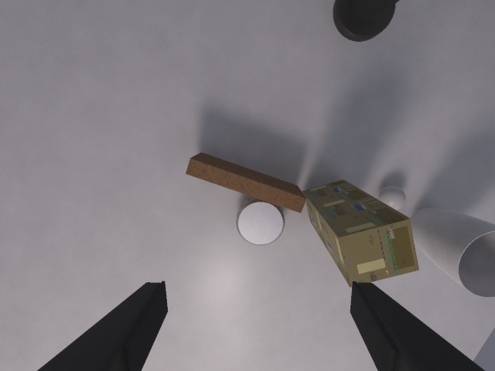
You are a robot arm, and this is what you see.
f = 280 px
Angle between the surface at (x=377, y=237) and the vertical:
90°
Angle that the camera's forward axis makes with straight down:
12°
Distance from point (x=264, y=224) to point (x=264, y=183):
10.1 centimeters
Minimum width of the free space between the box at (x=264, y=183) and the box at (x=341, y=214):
1.2 centimeters
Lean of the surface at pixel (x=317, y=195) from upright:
0°
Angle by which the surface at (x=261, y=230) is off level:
0°
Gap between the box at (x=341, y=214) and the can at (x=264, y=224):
4.4 centimeters
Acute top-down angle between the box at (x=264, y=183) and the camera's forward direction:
76°
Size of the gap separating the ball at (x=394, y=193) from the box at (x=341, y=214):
4.5 centimeters
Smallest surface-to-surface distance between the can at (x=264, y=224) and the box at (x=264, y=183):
1.1 centimeters
